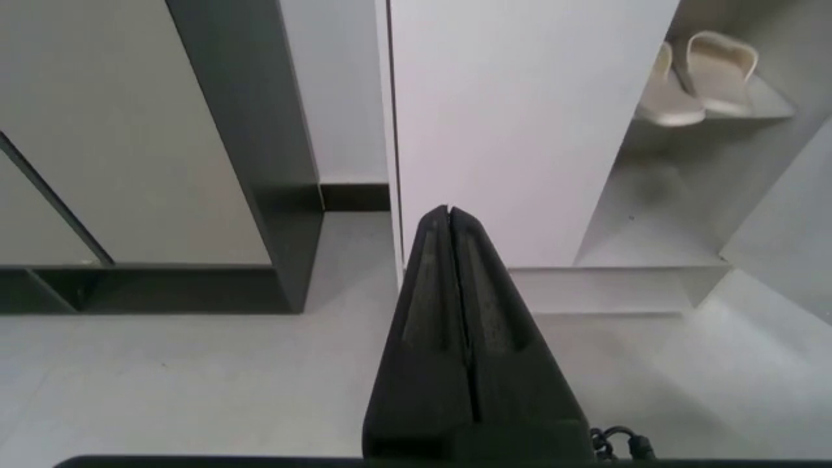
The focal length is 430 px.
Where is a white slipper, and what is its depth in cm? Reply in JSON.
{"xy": [715, 64], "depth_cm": 50.6}
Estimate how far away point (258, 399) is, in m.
0.610
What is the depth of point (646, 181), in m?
0.677
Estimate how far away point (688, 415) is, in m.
0.583
